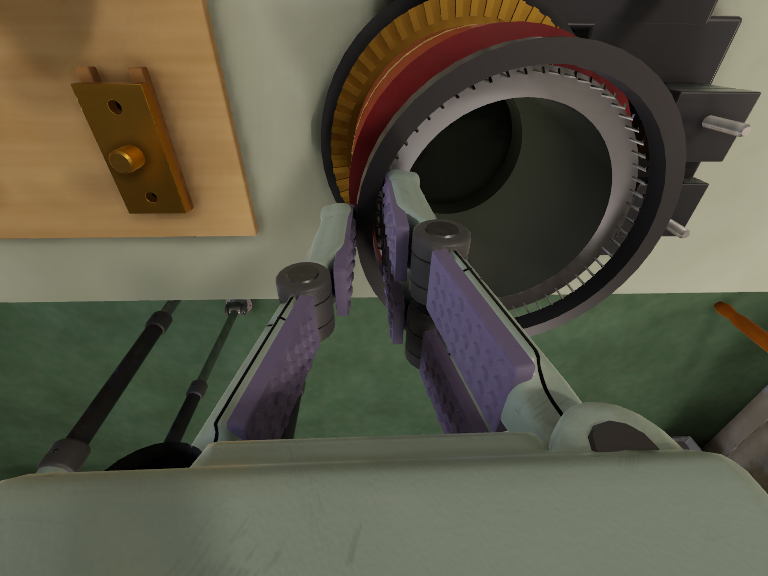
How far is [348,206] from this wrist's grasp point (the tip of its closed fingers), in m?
0.017

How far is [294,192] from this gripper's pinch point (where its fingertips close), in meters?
0.165

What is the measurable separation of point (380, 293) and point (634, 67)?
4.58 inches

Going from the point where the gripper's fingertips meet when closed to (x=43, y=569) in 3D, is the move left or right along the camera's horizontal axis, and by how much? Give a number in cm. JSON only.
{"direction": "left", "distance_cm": 2.4}

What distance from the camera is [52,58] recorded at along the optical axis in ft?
0.672

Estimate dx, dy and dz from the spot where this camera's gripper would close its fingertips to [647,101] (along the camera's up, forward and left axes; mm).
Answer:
(45, -16, -92)

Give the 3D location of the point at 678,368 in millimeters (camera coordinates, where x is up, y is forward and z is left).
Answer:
(-371, 1602, -1358)

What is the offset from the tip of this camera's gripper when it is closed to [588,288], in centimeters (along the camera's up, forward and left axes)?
(-1.6, 3.6, -10.3)

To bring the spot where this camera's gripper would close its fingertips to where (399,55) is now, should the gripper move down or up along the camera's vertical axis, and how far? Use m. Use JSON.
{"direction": "up", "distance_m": 0.109}

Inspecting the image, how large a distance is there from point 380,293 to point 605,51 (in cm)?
11.3

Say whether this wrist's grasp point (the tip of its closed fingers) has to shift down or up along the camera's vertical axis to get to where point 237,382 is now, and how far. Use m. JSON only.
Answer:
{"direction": "down", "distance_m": 0.034}

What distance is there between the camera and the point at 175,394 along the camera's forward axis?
1.579 metres

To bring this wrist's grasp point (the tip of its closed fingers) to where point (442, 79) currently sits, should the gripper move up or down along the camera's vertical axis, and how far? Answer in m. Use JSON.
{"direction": "up", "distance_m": 0.048}

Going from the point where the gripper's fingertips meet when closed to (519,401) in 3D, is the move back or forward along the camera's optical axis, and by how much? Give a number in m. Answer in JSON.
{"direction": "back", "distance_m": 0.075}

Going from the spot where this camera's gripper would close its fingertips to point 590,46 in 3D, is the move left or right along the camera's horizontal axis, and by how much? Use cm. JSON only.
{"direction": "right", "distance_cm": 6.7}

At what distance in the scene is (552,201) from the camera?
195 mm

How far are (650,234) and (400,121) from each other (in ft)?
0.373

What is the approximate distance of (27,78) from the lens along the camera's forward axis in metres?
0.210

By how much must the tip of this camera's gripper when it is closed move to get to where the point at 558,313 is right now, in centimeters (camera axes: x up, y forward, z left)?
(-2.9, 4.0, -9.0)

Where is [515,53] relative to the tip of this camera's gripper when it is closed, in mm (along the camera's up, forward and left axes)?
(54, -25, -45)
